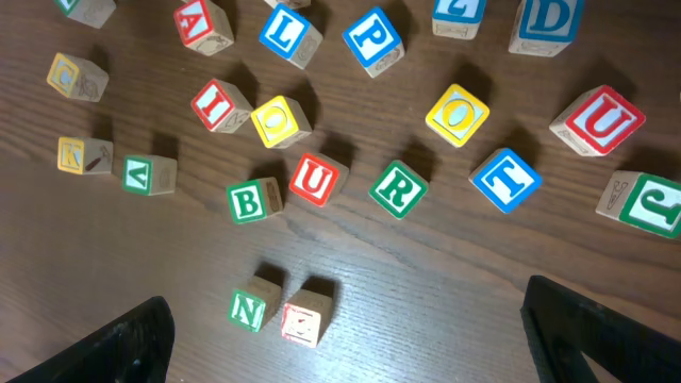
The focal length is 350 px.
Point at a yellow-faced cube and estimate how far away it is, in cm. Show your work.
Location: (86, 153)
Edges: (85, 138), (85, 173)
Size in the image = 173 - 138 = 35 px
Real size ~ 3.2 cm
Distance from the camera = focal length * real size / size in the image = 350 * 3.2 / 35 = 32.0 cm
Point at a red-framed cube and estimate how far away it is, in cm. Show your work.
Location: (320, 176)
Edges: (308, 200), (329, 157)
Size in the image = sqrt((329 - 308)**2 + (200 - 157)**2) = 48 px
Real size ~ 3.4 cm
Distance from the camera = focal length * real size / size in the image = 350 * 3.4 / 48 = 24.8 cm
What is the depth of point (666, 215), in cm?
19.2
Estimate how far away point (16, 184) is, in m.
0.373
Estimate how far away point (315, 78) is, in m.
0.271
